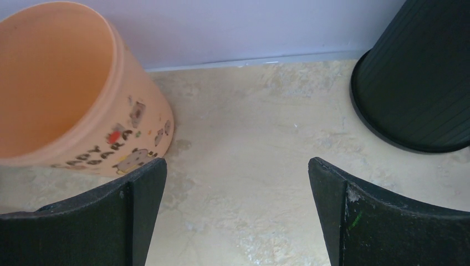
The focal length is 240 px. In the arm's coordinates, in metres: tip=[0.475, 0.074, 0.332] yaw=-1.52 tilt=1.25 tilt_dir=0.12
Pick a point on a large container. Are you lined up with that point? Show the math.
Large container: at (87, 123)
Spot straight below the gripper: (276, 202)
Offset right in the image ≈ -0.200 m
Offset up in the image ≈ 0.076 m
Image right, in the arm's axes = (cos(yaw), sin(yaw)) = (cos(-1.52), sin(-1.52)) = (0.051, -0.999)
Image up, in the arm's axes = (-sin(yaw), cos(yaw)) = (0.999, 0.051)
Move = offset right × image right + offset up × image up = -0.200 × (0.051, -0.999) + 0.076 × (0.999, 0.051) = (0.066, 0.204) m
Target = tip + move = (0.475, 0.074) + (0.066, 0.204) = (0.541, 0.278) m
Distance to move = √(0.066² + 0.204²) = 0.214 m
Lined up (within 0.02 m)? 0.214 ≥ 0.02, so no
